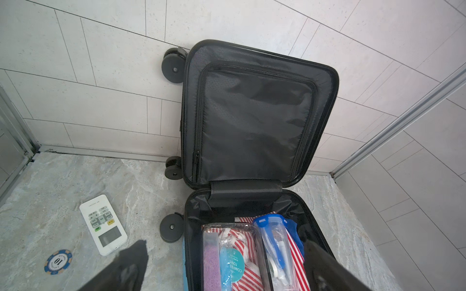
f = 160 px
Physically, the white remote at 104,224 is about 13 centimetres in length.
Relative to the camera, the blue poker chip at 59,261 sits at a depth of 33 centimetres.
